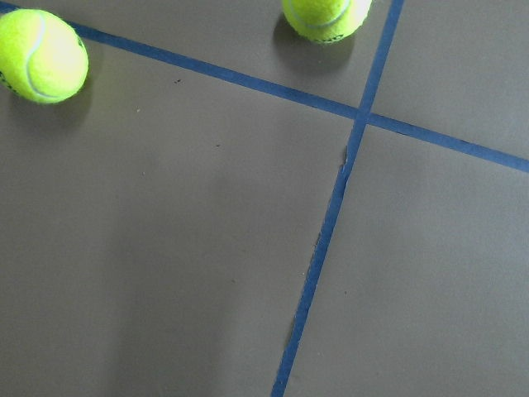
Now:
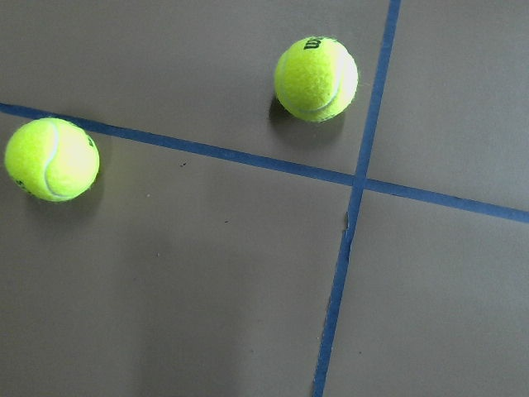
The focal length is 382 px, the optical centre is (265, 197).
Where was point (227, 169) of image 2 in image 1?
[224, 89]
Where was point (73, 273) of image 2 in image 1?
[54, 184]
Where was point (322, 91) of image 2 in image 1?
[332, 1]
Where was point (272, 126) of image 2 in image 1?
[275, 47]
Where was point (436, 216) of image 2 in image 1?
[439, 158]
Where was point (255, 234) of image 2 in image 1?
[248, 161]
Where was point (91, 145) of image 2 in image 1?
[80, 44]
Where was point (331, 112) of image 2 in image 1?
[339, 29]
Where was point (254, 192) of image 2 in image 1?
[250, 116]
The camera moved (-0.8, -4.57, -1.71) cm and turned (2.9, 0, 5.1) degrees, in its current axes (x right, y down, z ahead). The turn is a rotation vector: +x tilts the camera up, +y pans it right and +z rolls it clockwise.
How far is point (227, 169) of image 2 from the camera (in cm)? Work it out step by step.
Same point in image 1: (224, 89)
Lens distortion: small
Without the rotation = (224, 89) rotated by (-2.9, 0, -5.1) degrees = (216, 114)
Shift in y = 114 - 169 = -55 px
Pixels from centre = 114 - 197 = -83 px
Depth = (focal length * move down - pixels from centre * move ahead) / shift = (382 * (-4.57) - (-83) * (-1.71)) / (-55) = (-1745.74 - 141.93) / (-55) = -1887.67 / (-55) = 34.3 cm
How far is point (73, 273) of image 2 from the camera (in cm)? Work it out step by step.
Same point in image 1: (54, 184)
Lens distortion: small
Without the rotation = (54, 184) rotated by (-2.9, 0, -5.1) degrees = (54, 222)
Shift in y = 222 - 273 = -51 px
Pixels from centre = 222 - 197 = 25 px
Depth = (focal length * move down - pixels from centre * move ahead) / shift = (382 * (-4.57) - 25 * (-1.71)) / (-51) = (-1745.74 - (-42.75)) / (-51) = -1702.99 / (-51) = 33.4 cm
